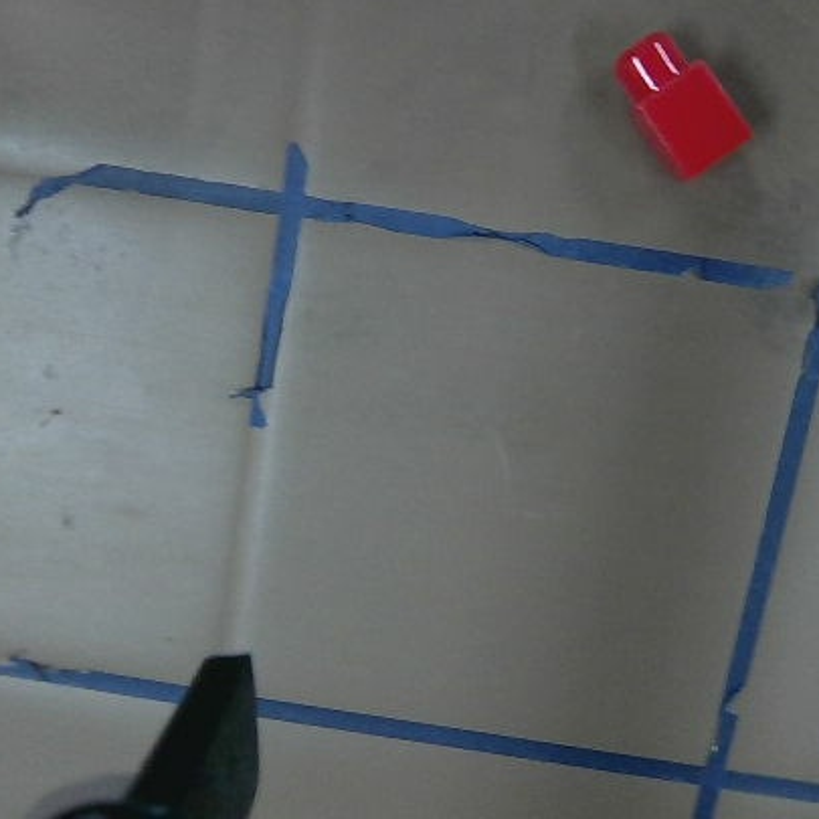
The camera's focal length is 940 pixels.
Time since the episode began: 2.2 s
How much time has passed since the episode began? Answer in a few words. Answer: 2.2 seconds
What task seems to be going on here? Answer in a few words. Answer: Possibly picking up or moving a block
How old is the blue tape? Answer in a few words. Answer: Can't tell from the photo
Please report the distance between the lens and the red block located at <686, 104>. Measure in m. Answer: From where the picture was taken, the red block located at <686, 104> is about 0.372 m away.
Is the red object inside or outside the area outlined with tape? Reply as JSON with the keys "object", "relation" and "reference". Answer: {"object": "red object", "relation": "outside", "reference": "taped area"}
